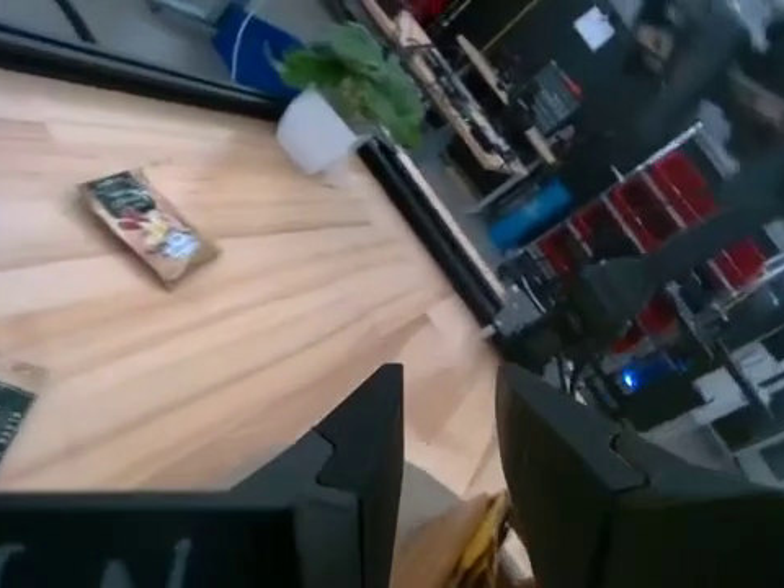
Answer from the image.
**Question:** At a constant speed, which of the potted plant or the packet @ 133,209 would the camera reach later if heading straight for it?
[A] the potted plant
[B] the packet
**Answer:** A

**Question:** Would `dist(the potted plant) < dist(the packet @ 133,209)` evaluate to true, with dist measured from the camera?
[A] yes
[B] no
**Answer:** B

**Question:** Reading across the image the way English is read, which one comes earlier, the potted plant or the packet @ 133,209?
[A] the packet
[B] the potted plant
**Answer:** A

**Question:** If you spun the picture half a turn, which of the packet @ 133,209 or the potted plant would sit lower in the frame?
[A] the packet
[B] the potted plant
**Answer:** B

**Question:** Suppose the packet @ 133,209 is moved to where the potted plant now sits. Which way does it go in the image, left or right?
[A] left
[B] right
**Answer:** B

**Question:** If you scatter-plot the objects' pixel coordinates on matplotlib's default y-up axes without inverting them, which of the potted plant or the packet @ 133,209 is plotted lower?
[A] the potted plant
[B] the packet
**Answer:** A

